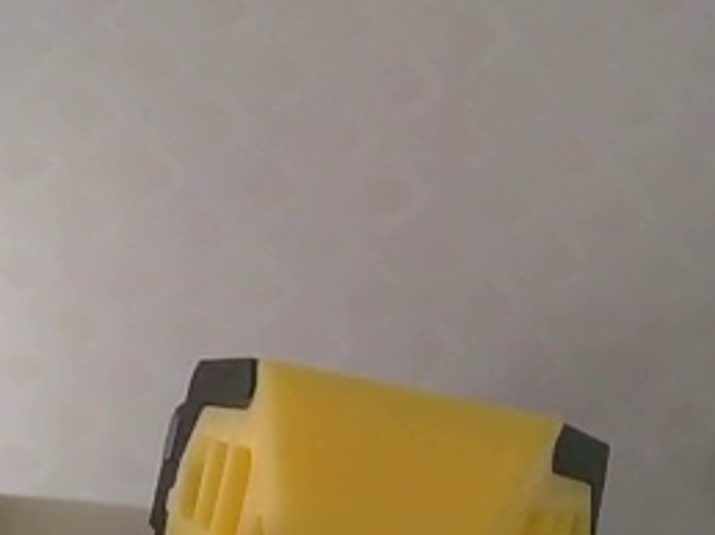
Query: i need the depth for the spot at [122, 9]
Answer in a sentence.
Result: The depth is 63.9 cm.
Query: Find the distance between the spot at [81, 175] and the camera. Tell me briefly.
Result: Close to 65.8 cm.
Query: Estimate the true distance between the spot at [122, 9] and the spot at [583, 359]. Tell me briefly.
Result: About 36.4 cm apart.
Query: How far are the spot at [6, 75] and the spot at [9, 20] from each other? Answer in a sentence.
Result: They're about 3.1 cm apart.
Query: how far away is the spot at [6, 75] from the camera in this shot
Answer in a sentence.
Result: The depth is 64.0 cm.
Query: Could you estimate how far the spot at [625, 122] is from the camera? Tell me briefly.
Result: Depth: 68.7 cm.
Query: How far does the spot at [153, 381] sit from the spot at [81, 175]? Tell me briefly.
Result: Estimated: 13.9 cm.
